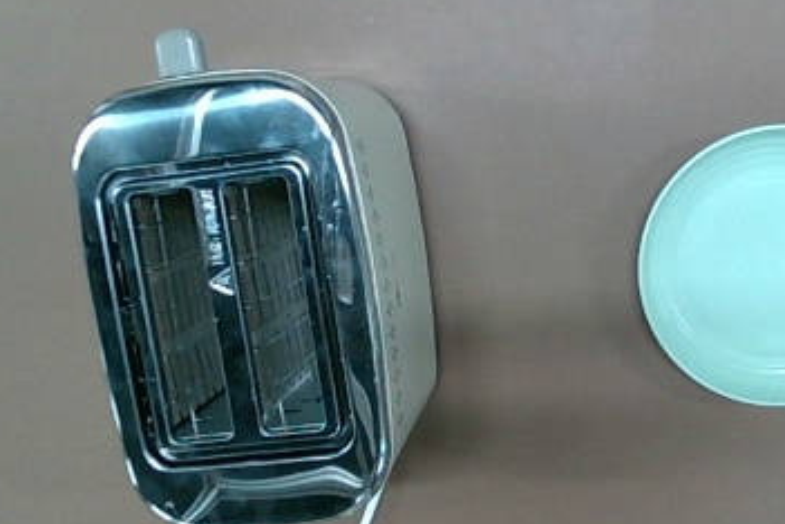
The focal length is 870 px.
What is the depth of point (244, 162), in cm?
44.4
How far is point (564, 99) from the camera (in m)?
0.614
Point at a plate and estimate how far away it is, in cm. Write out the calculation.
Pixel: (781, 267)
Endpoints: (782, 126), (782, 406)
Size in the image = 406 - 126 = 280 px
Real size: about 19.7 cm
Distance from the camera = focal length * real size / size in the image = 870 * 19.7 / 280 = 61.2 cm
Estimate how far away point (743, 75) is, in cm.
60.4
